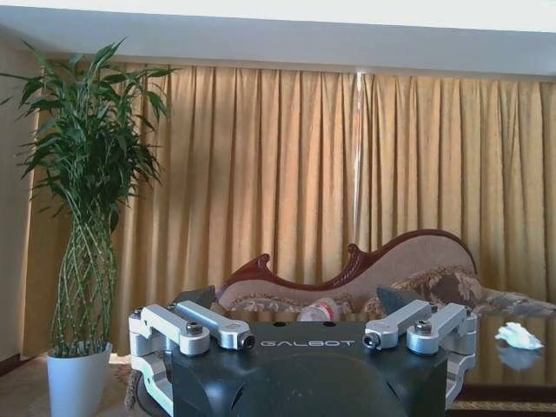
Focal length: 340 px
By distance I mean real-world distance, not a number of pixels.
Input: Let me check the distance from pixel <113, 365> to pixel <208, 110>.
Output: 2.07 meters
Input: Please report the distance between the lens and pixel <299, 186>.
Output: 2.76 meters
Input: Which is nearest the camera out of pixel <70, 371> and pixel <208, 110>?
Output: Pixel <70, 371>
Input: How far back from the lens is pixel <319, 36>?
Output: 2.14 meters
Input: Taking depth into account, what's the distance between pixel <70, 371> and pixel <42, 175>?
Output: 1.56 meters
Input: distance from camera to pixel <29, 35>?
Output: 2.26 meters
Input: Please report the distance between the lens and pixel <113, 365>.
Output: 2.51 meters
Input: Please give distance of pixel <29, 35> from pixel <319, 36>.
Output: 1.91 meters
